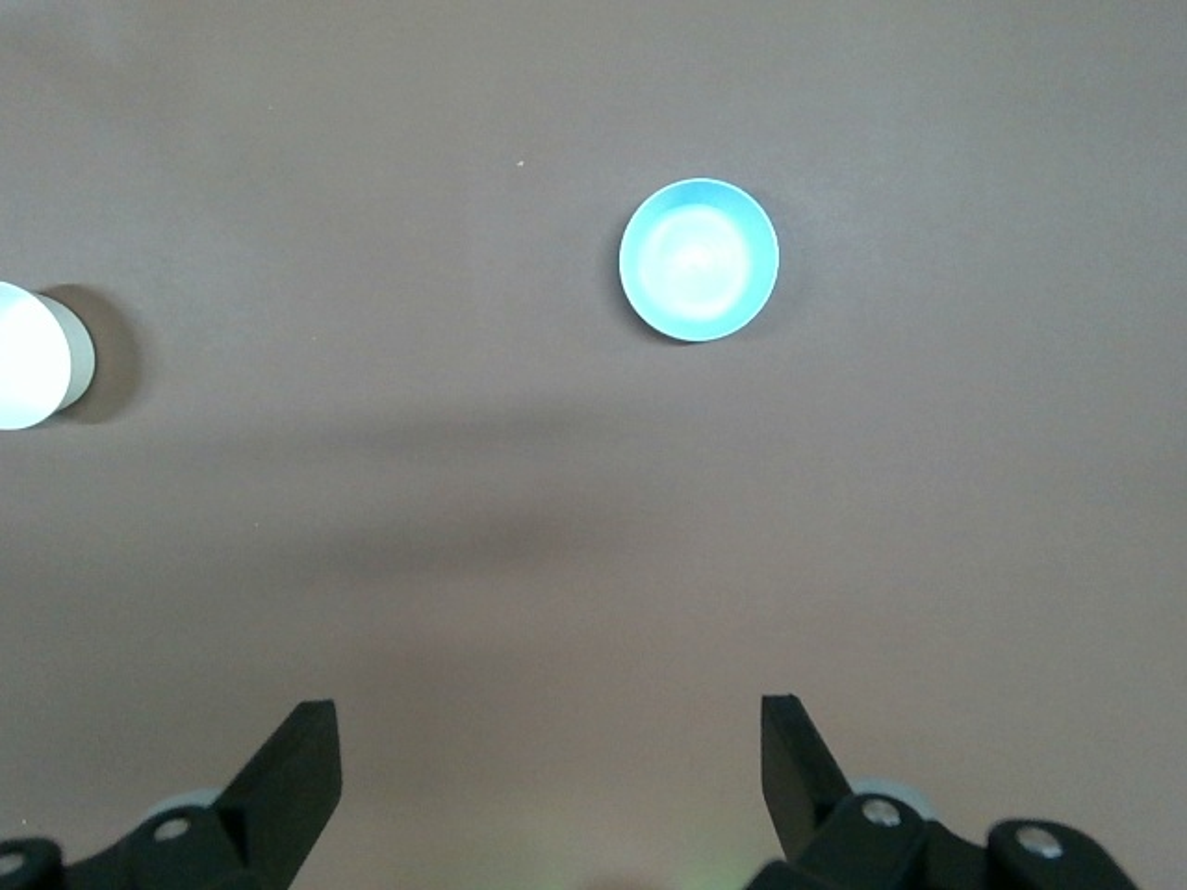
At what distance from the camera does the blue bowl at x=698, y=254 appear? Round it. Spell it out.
Fifty-eight centimetres.
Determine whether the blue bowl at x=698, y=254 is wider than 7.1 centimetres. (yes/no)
Yes.
